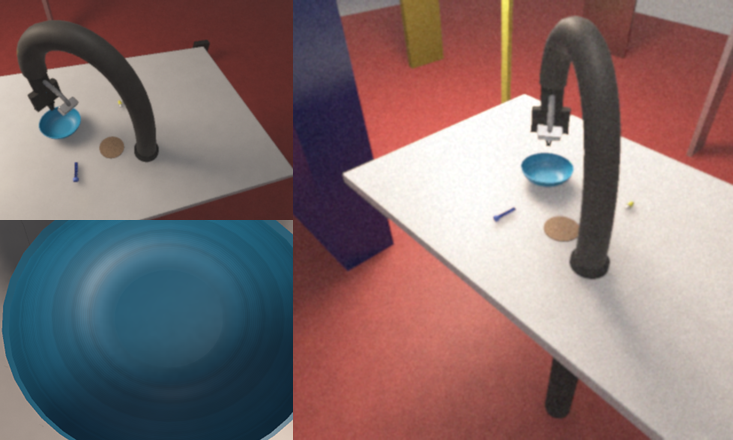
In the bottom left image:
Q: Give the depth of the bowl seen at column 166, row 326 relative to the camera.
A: 208 millimeters
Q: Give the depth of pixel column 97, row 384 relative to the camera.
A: 218 millimeters
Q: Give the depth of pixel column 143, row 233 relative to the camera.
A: 178 millimeters
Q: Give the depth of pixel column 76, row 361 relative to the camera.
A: 211 millimeters
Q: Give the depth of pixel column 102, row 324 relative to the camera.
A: 210 millimeters
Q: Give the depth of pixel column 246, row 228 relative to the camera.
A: 161 millimeters
